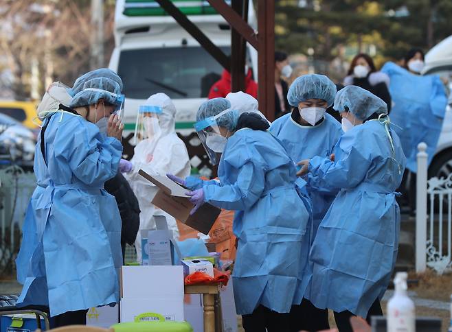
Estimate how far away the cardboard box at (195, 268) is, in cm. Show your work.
Opposite edges: (183, 266), (213, 268)
Actual size ≈ 17.8 cm
Size in pixels = √((213 - 183)² + (268 - 266)²) = 30 px
Focal length ≈ 1820 px
Depth = focal length × actual size / size in pixels = 1820 × 17.8 / 30 = 1079.9 cm
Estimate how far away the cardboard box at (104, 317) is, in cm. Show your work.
Opposite edges: (86, 316), (119, 316)
Actual size ≈ 21.2 cm
Size in pixels = 119 - 86 = 33 px
Depth = focal length × actual size / size in pixels = 1820 × 21.2 / 33 = 1169.2 cm
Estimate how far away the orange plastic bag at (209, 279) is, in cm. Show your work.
Opposite edges: (184, 277), (229, 277)
Actual size ≈ 25.9 cm
Size in pixels = 229 - 184 = 45 px
Depth = focal length × actual size / size in pixels = 1820 × 25.9 / 45 = 1047.5 cm
